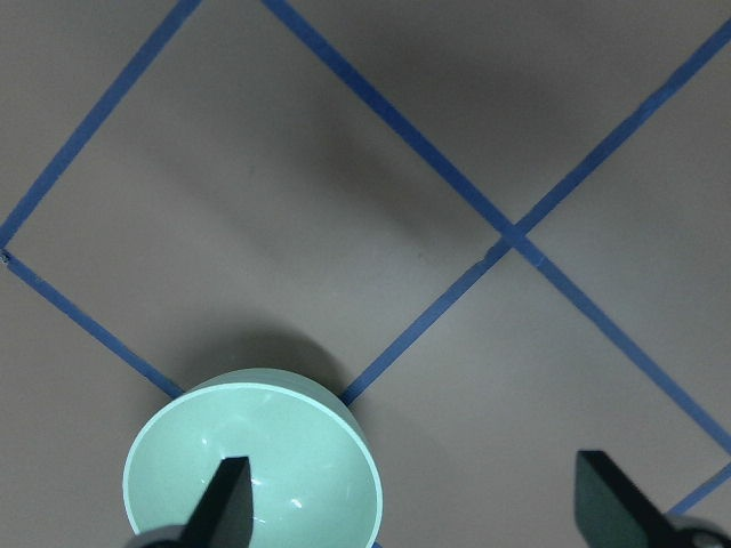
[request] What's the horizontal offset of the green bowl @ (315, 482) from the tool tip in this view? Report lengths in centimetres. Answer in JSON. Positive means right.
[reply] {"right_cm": -4.9}
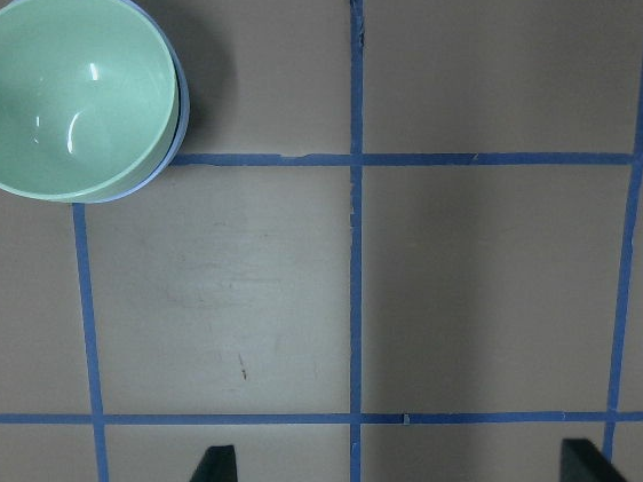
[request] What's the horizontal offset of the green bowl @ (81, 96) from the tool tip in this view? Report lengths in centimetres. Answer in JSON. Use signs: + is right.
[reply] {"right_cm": -23.6}
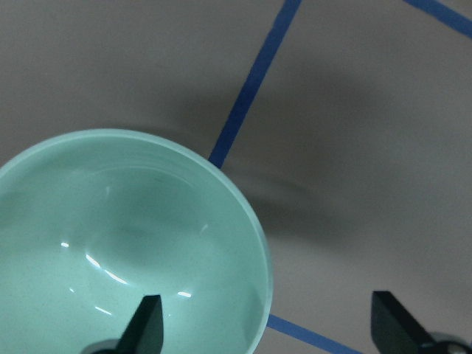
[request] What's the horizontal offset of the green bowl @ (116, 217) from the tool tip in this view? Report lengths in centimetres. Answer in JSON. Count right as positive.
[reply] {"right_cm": -8.8}
